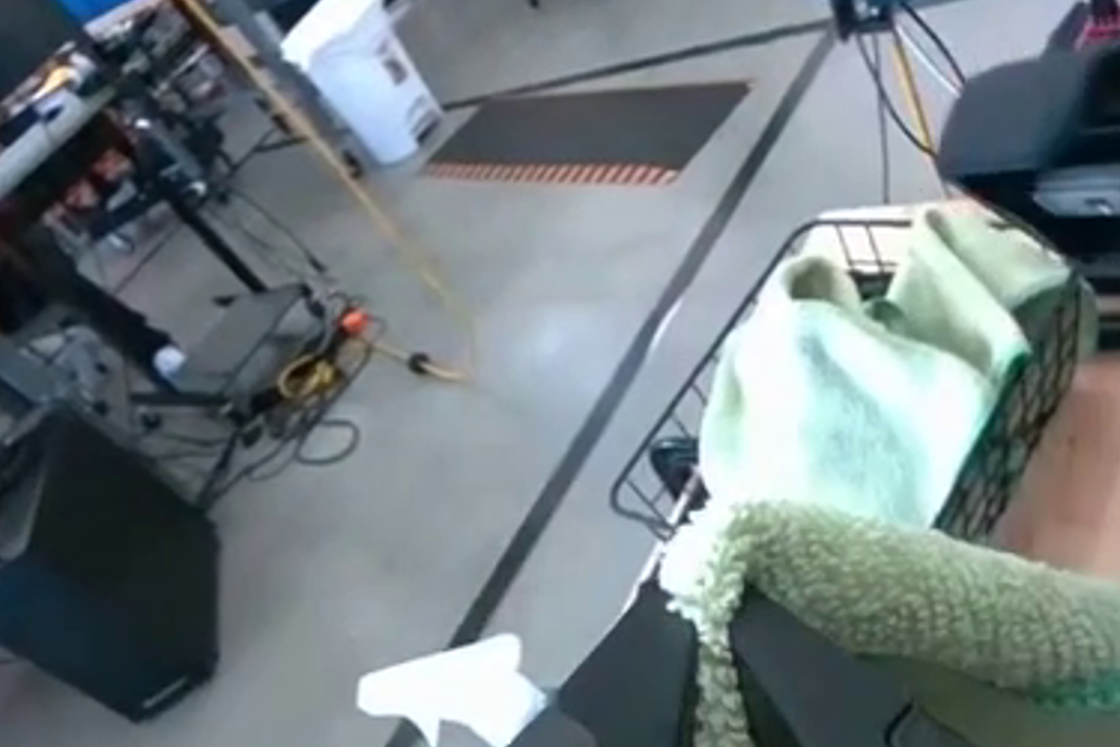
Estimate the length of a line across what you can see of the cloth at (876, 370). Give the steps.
True size ≈ 15.0 cm
Endpoints: (759, 304), (980, 429)
Size in the image = √((980 − 759)² + (429 − 304)²) = 254 px
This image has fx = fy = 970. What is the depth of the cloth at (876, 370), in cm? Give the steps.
Depth = focal length × true size / size in the image = 970 × 15.0 / 254 = 57.3 cm
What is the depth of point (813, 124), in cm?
270.2
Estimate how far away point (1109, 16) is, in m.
1.668
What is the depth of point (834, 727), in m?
0.071
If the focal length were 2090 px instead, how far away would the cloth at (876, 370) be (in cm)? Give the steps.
Depth = focal length × true size / size in the image = 2090 × 15.0 / 254 = 123.4 cm
